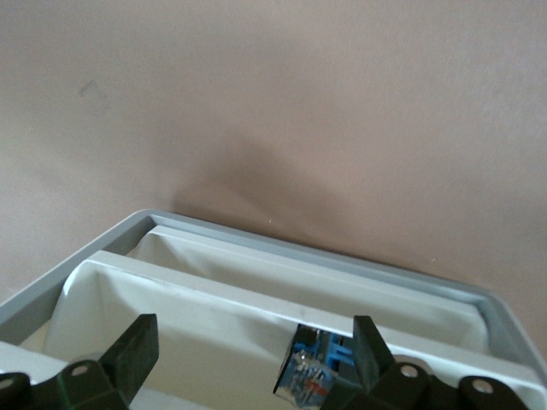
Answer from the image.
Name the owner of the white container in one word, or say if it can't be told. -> Unknown
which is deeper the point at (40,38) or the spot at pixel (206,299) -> The point at (40,38)
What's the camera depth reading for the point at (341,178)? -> 235 mm
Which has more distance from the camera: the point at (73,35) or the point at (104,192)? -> The point at (104,192)
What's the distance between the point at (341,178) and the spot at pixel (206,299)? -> 122 mm
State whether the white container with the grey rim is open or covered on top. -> It is open on top.
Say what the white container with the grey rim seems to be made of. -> It seems to be made of plastic.
